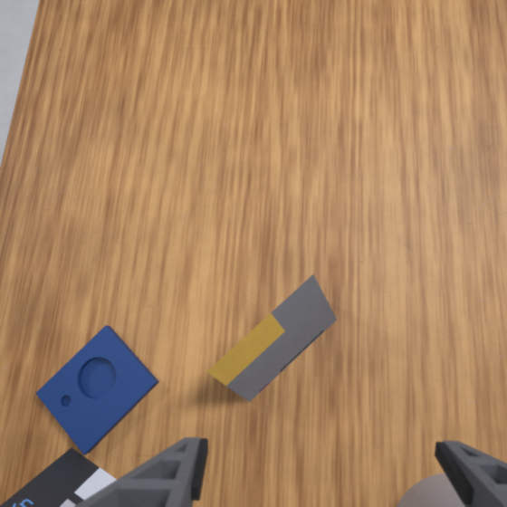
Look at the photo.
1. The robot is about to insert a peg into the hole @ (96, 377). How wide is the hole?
30 mm
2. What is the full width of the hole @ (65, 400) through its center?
8 mm
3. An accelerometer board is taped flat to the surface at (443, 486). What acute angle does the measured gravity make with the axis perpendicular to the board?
87 deg
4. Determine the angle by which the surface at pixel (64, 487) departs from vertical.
25 deg
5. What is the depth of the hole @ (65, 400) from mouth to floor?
4 mm
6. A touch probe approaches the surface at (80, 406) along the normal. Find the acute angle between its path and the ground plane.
90 deg
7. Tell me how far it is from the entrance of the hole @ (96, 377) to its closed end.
6 mm
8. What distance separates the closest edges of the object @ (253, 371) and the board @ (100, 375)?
48 mm
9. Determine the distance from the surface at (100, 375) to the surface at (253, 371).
121 mm
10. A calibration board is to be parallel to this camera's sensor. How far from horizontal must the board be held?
15 deg
